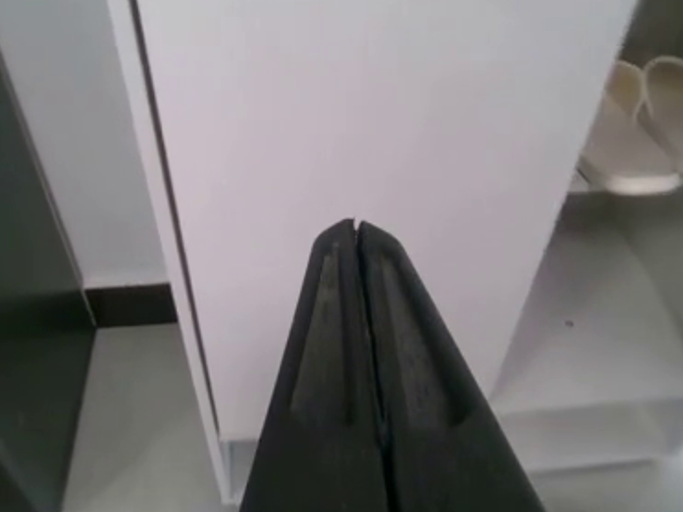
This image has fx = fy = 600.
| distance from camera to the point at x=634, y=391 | 53.4cm |
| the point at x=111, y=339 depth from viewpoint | 70.7cm |
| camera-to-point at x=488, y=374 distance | 47.0cm |
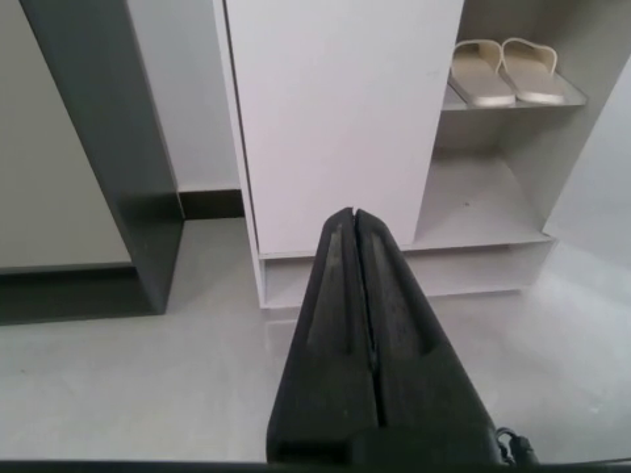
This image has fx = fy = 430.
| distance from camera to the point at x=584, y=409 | 58.4cm |
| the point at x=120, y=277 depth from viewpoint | 67.5cm |
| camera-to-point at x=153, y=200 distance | 68.0cm |
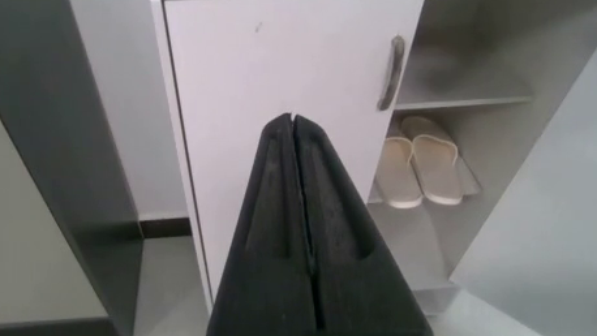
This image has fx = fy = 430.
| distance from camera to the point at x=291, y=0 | 35.5cm |
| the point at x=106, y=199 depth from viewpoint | 68.7cm |
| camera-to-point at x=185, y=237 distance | 96.8cm |
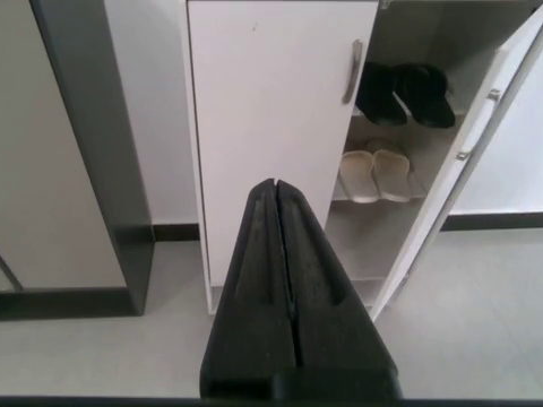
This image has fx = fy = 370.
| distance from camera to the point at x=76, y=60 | 50.0cm |
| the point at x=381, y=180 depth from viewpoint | 75.3cm |
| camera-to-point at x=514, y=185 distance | 105.9cm |
